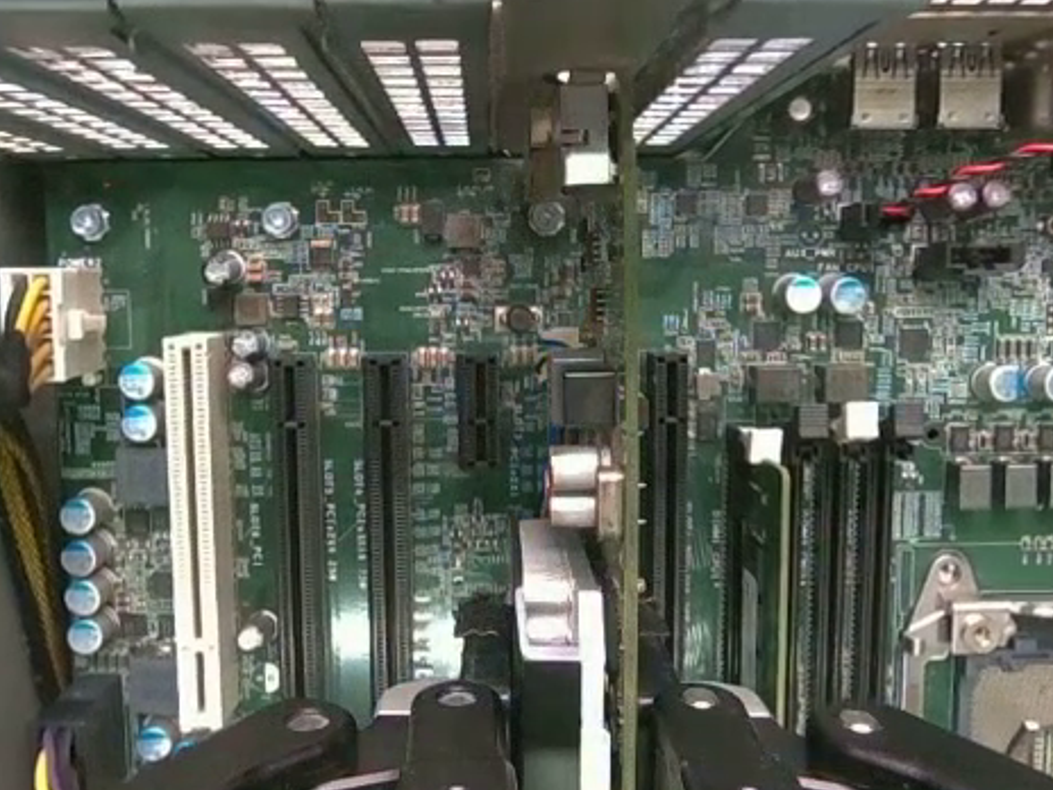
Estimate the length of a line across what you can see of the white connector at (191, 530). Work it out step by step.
Real span: about 1.3 cm
Endpoints: (170, 531), (231, 530)
Span in pixels = sqrt((231 - 170)^2 + (531 - 530)^2) = 61 px
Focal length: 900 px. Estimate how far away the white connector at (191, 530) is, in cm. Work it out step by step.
Distance = focal length * real span / span in pixels = 900 * 1.3 / 61 = 19.2 cm
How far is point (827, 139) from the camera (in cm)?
19.7
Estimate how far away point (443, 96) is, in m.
0.136
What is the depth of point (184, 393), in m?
0.188
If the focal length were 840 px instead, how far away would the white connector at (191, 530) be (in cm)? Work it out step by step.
Distance = focal length * real span / span in pixels = 840 * 1.3 / 61 = 17.9 cm
